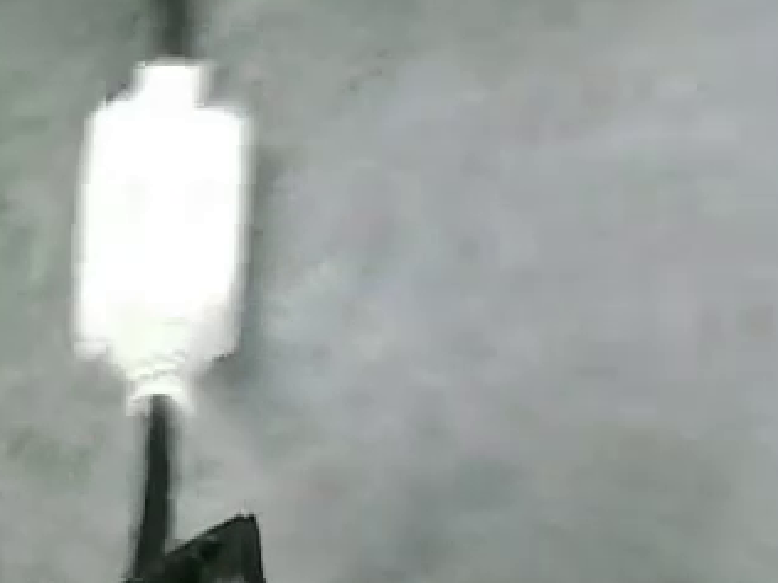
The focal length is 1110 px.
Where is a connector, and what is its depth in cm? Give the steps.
Position in the image: (163, 170)
Edges: (151, 398), (170, 61)
Span in pixels = √((170 - 151)² + (398 - 61)²) = 338 px
True span ≈ 6.8 cm
Distance from the camera = focal length × true span / span in pixels = 1110 × 6.8 / 338 = 22.3 cm
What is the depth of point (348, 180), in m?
0.236
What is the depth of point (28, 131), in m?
0.221
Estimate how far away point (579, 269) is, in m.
0.253
